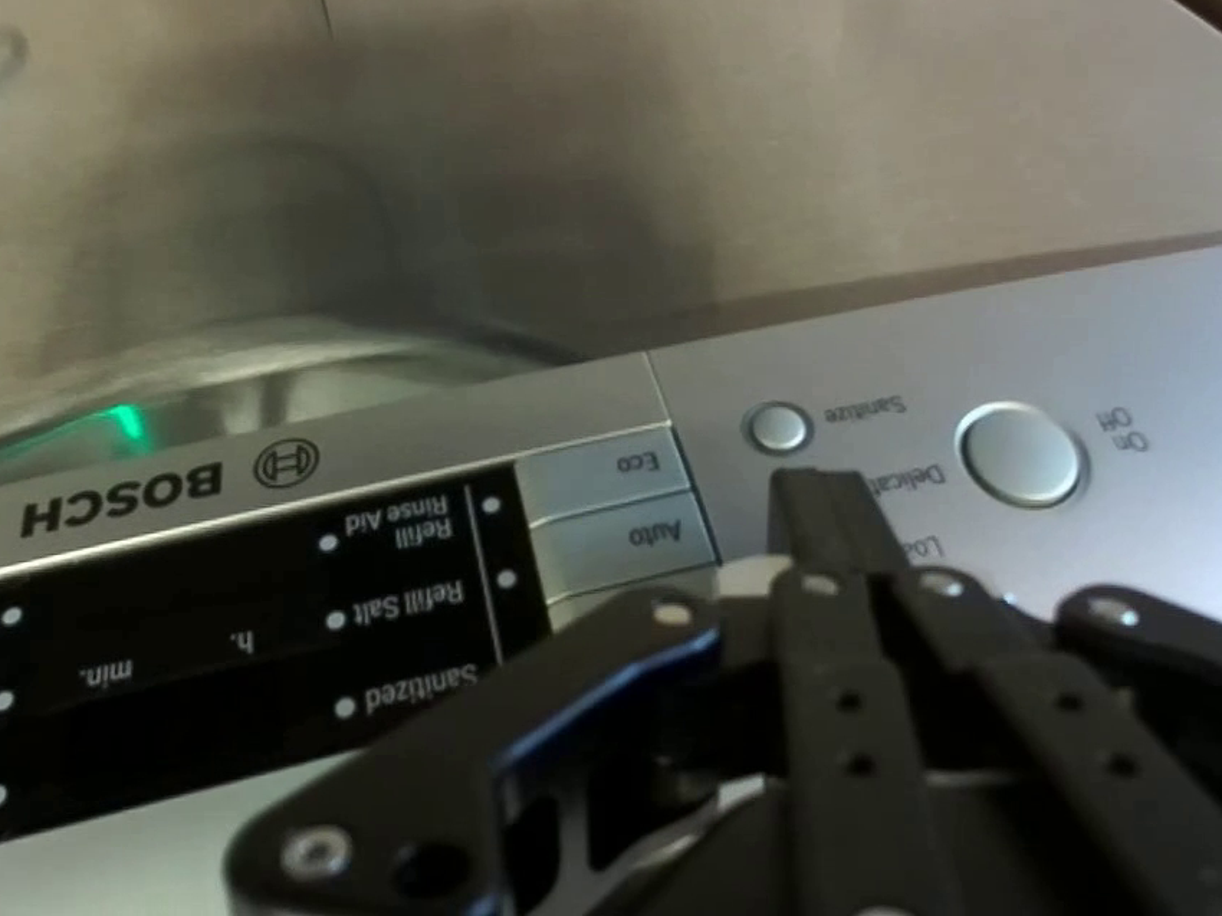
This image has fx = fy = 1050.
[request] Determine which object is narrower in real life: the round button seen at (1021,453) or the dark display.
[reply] round button
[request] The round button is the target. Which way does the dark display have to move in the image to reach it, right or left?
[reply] right
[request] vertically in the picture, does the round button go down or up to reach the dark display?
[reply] down
